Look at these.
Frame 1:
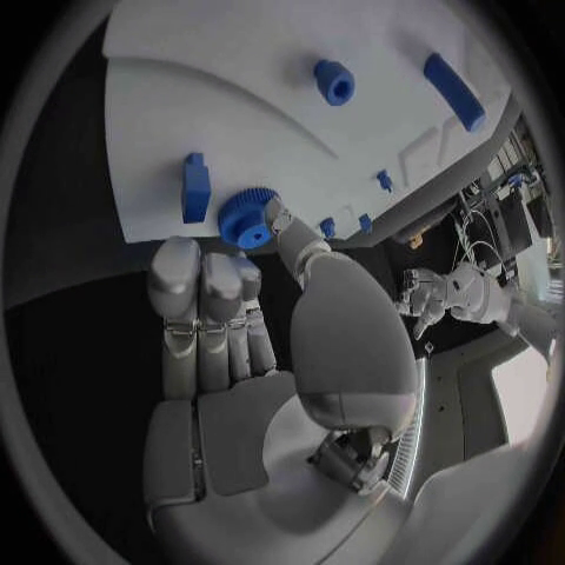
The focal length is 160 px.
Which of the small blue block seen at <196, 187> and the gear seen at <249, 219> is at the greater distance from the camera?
The gear.

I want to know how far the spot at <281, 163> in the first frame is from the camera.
101 millimeters.

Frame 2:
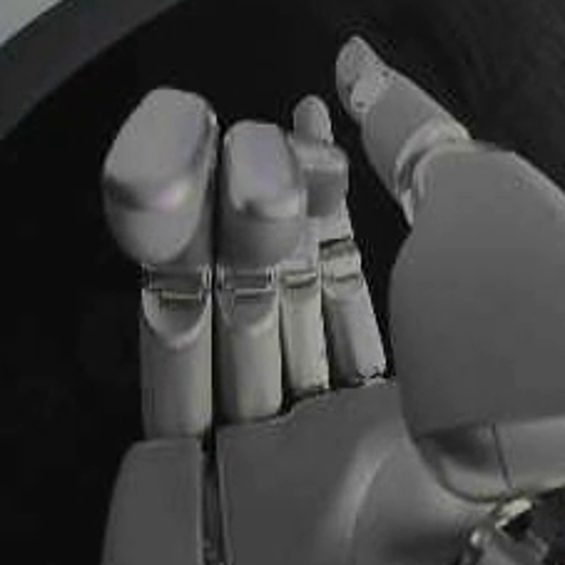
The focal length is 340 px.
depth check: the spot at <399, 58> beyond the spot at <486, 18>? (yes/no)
No.

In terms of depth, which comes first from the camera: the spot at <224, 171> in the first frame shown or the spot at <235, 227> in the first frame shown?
The spot at <224, 171> in the first frame shown.

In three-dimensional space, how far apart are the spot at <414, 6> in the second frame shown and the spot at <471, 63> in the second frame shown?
239 millimeters.

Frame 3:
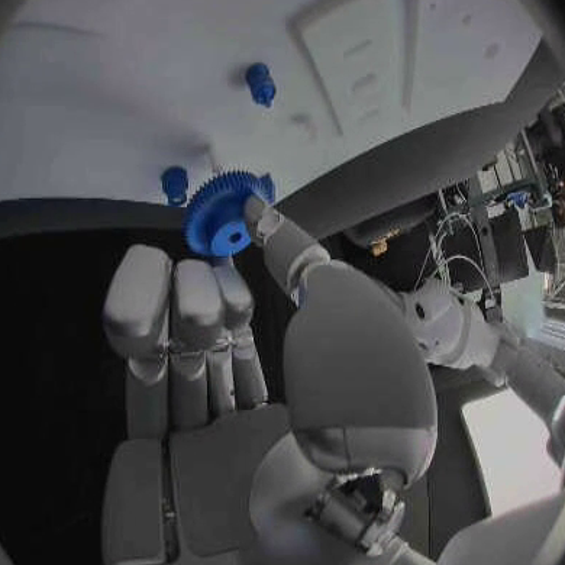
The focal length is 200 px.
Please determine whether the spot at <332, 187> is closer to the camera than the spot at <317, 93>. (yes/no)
No.

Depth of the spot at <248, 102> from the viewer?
105 millimeters.

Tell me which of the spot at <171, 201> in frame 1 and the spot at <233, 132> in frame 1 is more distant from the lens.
The spot at <171, 201> in frame 1.

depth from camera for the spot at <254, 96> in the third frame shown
88 millimeters.

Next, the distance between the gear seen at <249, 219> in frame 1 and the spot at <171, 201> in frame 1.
60 millimeters.

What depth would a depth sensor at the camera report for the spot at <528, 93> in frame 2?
876 millimeters.

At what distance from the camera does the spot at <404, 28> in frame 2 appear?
770 millimeters.

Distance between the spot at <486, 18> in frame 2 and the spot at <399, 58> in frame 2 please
517 millimeters.

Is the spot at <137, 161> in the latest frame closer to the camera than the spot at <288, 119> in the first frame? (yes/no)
No.

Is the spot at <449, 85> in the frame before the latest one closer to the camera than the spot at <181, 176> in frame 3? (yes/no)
No.

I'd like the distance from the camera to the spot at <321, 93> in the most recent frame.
113 millimeters.

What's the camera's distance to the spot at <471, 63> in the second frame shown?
819 millimeters.

